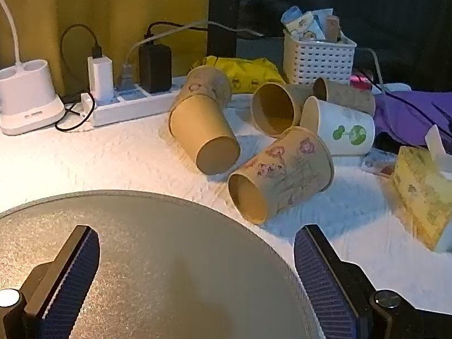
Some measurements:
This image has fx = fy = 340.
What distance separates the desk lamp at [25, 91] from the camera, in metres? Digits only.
0.473
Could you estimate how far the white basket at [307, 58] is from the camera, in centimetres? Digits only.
48.2
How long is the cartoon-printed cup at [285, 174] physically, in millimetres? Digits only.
102
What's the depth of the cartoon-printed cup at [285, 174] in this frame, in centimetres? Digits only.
29.2
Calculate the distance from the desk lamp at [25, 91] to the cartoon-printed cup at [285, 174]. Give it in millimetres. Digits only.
396
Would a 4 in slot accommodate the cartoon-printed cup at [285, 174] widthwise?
yes
